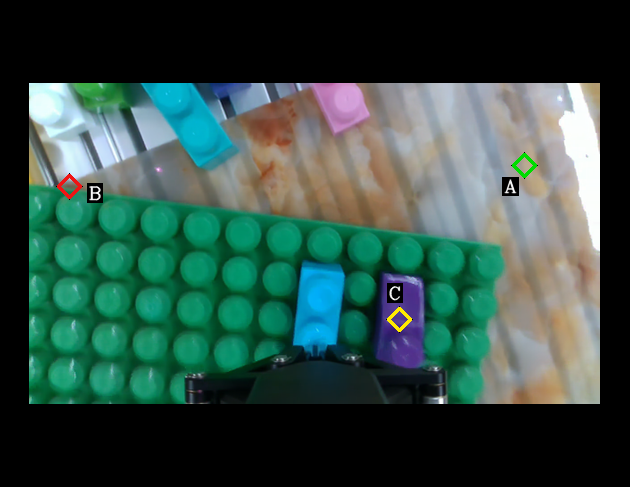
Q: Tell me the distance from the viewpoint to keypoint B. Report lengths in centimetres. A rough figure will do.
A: 34
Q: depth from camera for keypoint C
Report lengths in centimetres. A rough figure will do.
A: 30
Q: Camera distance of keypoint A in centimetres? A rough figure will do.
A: 35
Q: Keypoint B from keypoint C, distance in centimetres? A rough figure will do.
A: 29
